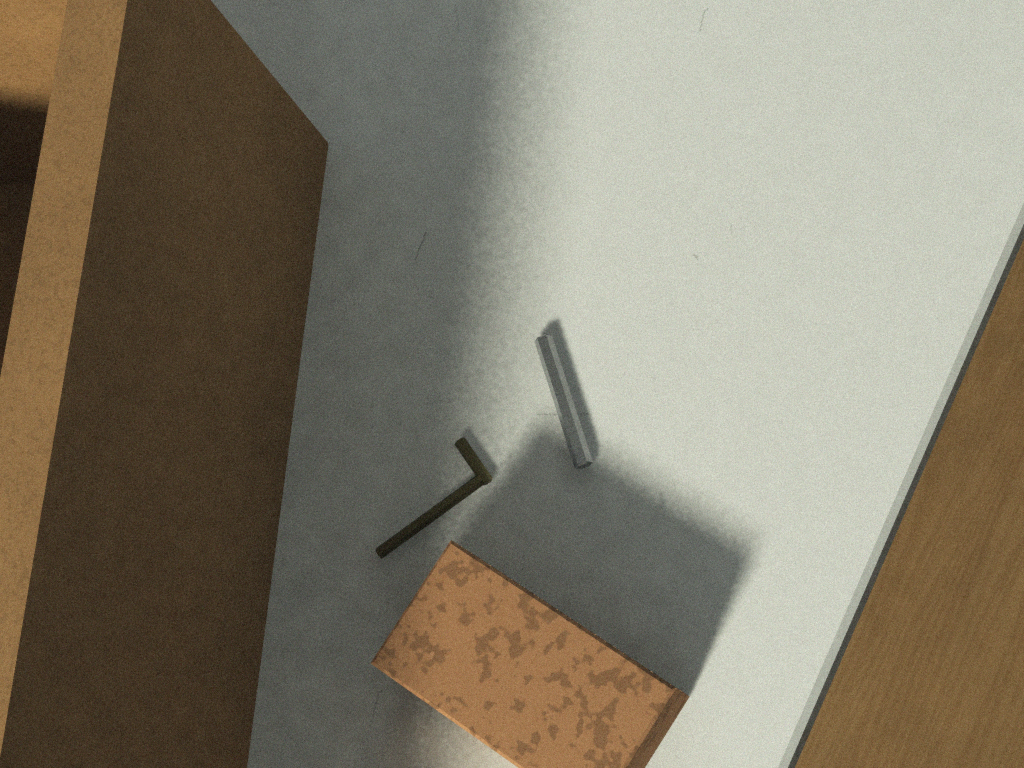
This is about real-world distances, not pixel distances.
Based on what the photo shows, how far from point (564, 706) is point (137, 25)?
0.178m

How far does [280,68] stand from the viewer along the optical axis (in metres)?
0.456

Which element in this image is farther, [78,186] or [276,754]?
[276,754]

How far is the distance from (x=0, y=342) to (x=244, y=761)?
14.2cm

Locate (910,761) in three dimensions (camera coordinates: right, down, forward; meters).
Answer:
(0.299, 0.284, 1.181)

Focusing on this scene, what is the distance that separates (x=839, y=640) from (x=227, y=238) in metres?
0.178

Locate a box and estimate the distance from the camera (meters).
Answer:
(524, 672), 0.366 meters

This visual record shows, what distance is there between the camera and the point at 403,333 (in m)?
0.426

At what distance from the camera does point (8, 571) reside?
301mm

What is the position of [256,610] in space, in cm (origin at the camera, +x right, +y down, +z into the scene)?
(-6.6, 5.9, 40.7)

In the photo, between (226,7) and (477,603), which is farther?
(226,7)

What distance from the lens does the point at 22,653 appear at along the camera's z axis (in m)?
0.298

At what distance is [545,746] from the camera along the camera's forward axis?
361mm

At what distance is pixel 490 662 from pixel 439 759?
41mm

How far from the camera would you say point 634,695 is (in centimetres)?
35.9

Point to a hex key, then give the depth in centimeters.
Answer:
[443,504], 40.8 centimeters

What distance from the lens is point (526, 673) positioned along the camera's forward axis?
0.366 metres

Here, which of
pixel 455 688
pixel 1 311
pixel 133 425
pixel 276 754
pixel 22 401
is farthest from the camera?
pixel 1 311

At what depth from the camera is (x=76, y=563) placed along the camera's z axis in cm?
31.6
